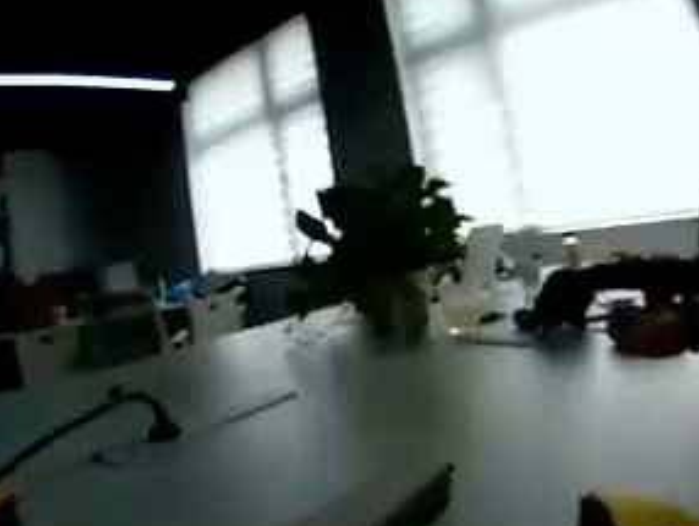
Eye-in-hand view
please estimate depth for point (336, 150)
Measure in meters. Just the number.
3.31
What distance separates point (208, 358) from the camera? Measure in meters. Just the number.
1.07
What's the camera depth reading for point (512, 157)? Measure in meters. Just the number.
2.58
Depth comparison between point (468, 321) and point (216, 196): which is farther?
point (216, 196)
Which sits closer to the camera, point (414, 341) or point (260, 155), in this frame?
point (414, 341)
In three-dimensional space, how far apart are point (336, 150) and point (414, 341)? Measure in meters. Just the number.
2.50
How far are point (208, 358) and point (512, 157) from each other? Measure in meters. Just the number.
2.06
